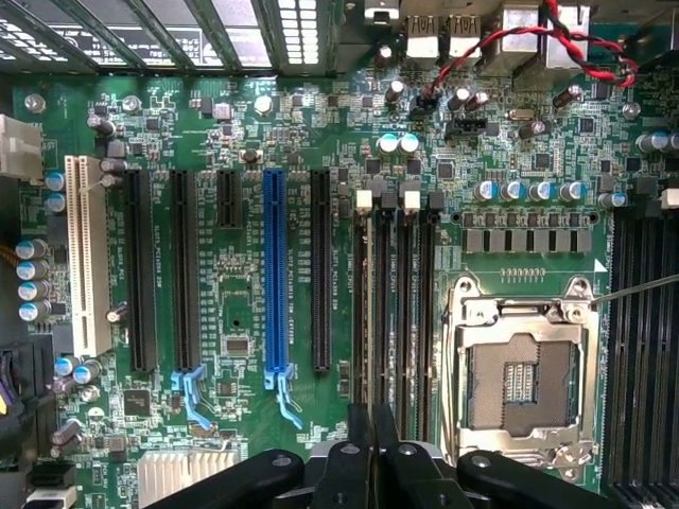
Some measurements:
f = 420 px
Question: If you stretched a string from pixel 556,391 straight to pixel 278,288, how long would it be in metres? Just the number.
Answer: 0.144

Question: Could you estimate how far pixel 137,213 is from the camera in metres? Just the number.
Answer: 0.187

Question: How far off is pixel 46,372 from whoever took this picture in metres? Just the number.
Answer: 0.188

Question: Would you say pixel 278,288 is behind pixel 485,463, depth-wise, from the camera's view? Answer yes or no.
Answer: Yes.

